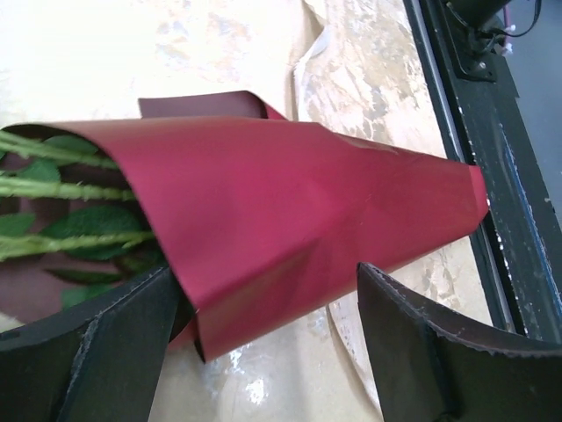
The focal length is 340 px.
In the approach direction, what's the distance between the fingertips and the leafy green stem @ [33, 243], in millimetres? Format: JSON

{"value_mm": 22}

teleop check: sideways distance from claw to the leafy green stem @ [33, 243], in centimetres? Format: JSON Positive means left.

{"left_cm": 11.8}

